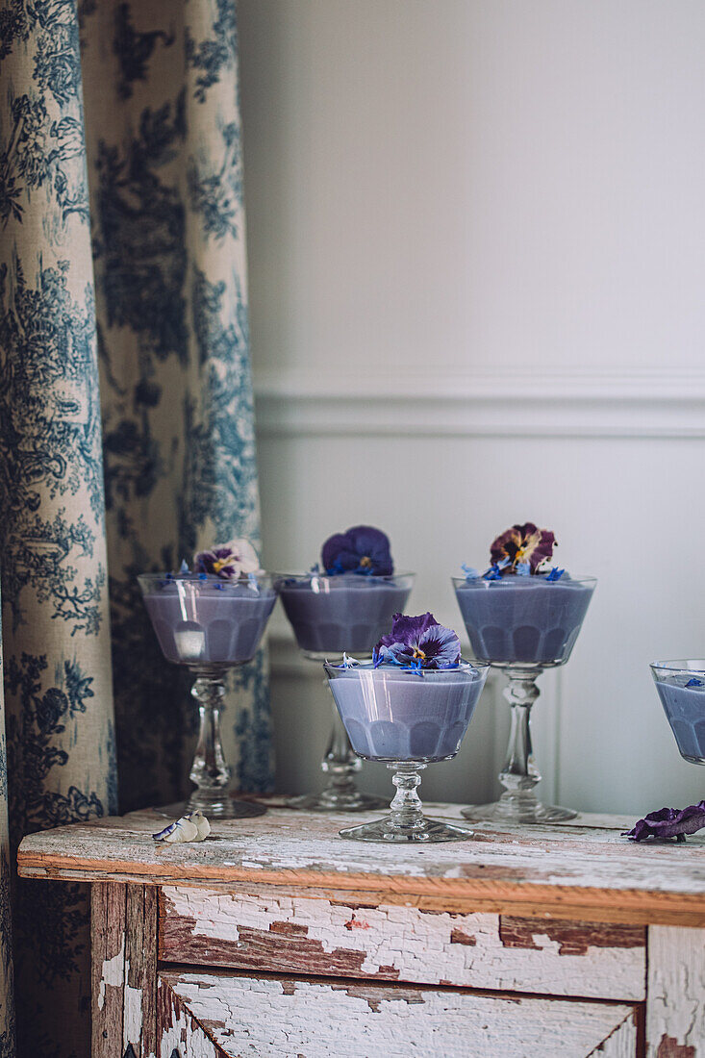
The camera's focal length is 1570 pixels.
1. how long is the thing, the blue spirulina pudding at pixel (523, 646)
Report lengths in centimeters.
19.5 centimetres
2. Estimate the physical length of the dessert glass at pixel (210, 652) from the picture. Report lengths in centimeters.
16.2 centimetres
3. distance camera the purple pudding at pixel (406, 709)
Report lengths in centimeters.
92.1 centimetres
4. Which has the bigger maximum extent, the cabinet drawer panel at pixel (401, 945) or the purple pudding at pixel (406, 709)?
the cabinet drawer panel
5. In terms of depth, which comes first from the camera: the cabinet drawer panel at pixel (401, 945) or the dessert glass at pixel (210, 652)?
the cabinet drawer panel
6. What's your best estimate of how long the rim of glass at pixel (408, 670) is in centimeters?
9.8 centimetres
